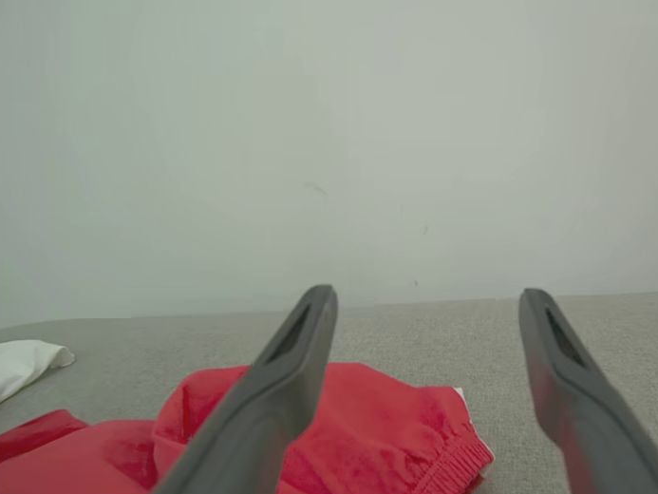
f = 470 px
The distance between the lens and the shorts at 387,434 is 9.0 inches.
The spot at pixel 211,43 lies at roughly 27.3 inches from the camera.
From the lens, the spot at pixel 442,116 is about 24.4 inches away.
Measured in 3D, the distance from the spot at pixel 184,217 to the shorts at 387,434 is 26.0 inches.
